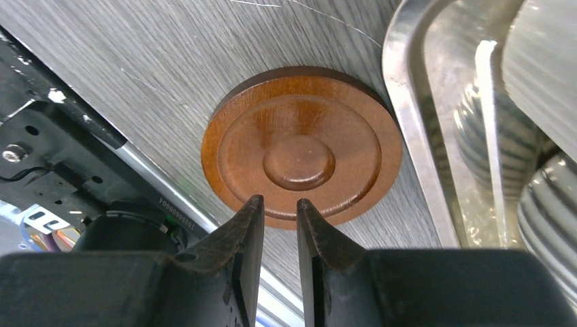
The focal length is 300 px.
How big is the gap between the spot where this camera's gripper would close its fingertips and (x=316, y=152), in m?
0.035

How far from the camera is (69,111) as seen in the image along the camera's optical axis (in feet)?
0.505

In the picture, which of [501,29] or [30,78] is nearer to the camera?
[501,29]

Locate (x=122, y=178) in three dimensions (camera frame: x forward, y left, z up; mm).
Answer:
(179, 100, -7)

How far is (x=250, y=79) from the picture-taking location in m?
0.138

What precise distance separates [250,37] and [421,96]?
8.5 cm

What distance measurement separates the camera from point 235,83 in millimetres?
142

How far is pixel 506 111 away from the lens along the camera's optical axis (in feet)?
0.483

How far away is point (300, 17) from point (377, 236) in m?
0.163

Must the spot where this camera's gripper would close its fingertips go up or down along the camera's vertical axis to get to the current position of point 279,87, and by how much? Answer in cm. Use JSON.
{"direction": "up", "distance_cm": 5.4}

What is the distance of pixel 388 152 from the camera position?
0.155 m

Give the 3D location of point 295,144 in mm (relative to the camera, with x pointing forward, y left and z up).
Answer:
(159, -6, 12)

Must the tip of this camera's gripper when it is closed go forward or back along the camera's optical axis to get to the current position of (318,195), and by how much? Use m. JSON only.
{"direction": "forward", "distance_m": 0.031}

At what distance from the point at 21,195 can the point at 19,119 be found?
0.227 feet

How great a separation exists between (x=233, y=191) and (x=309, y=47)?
0.092 m

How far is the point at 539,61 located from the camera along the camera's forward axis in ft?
0.342

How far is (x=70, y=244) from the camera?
9.33 inches

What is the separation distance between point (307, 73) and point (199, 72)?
0.051m

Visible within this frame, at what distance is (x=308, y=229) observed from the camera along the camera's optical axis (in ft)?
0.321

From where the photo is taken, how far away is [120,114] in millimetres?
155

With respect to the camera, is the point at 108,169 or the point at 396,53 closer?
the point at 396,53

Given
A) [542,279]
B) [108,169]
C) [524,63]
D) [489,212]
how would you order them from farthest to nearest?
[489,212]
[108,169]
[524,63]
[542,279]

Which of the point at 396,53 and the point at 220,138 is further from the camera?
the point at 220,138

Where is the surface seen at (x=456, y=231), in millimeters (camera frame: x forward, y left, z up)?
(208, -122, -46)

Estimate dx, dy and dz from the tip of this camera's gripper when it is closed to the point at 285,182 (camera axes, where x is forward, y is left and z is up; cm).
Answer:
(2.6, -0.3, 0.9)

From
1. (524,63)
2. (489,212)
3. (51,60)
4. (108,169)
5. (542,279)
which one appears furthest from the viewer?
(489,212)
